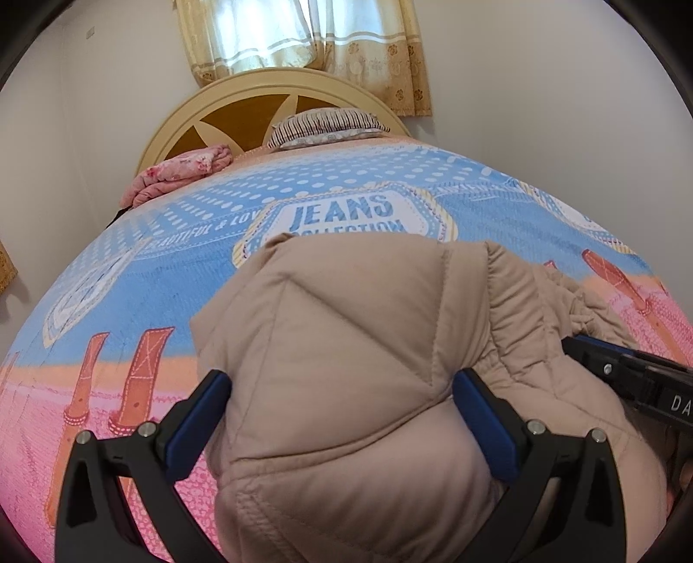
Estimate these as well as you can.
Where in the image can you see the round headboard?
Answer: (243, 108)
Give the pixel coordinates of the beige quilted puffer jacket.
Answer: (346, 346)
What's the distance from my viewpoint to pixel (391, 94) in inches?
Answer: 46.8 inches.
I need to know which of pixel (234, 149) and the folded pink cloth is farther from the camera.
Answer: Pixel (234, 149).
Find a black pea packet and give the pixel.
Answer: No black pea packet in view, so I can't say.
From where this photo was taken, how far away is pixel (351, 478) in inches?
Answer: 3.0 inches.
